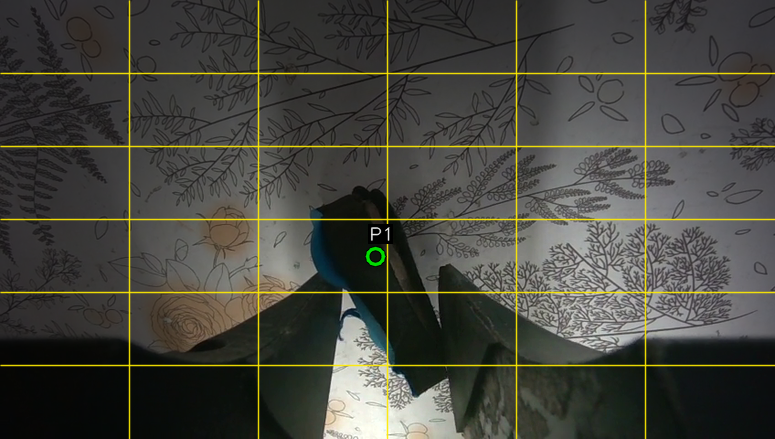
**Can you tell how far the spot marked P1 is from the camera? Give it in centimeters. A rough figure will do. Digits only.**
12

